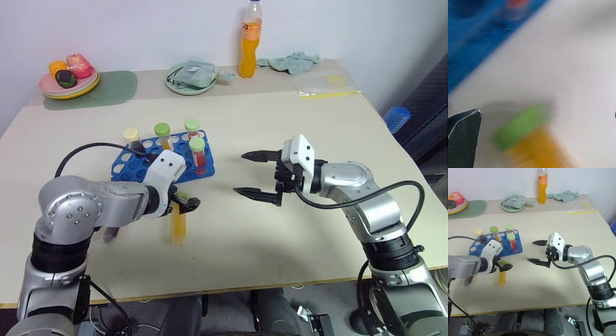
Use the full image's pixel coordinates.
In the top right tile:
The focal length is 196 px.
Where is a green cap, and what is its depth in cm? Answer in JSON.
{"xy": [522, 124], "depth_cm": 10.9}
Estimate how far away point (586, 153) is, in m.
0.135
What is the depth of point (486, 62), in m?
0.143
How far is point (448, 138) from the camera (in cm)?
6.6
